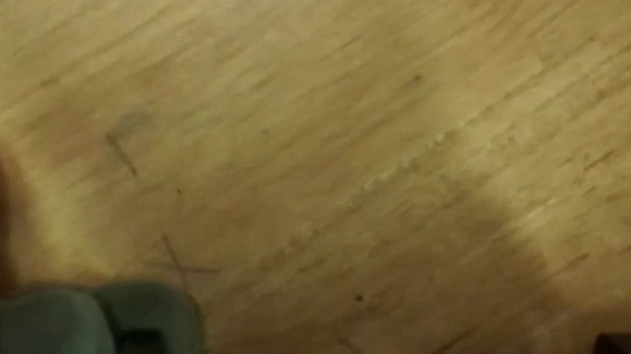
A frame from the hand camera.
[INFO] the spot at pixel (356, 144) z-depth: 16.3 centimeters
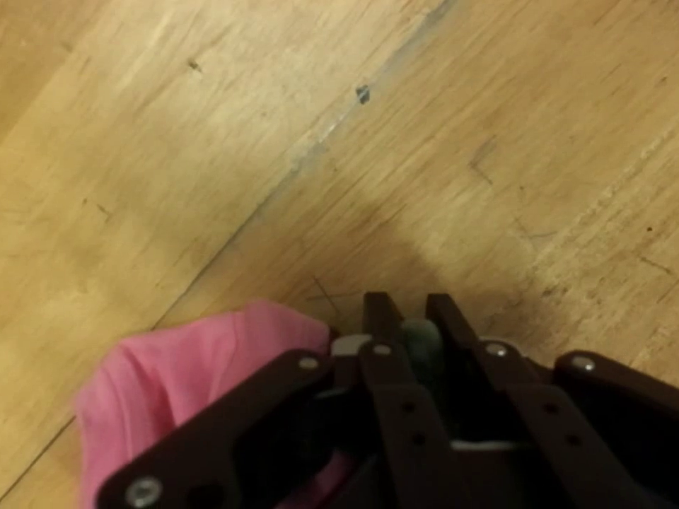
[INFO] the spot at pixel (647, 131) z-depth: 16.6 centimeters
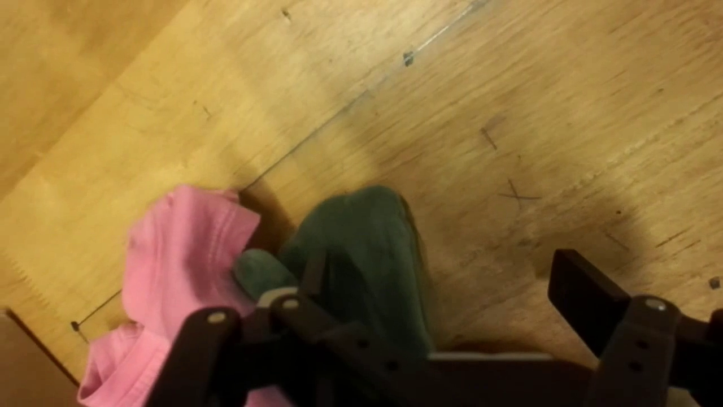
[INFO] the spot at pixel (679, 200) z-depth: 15.6 centimeters
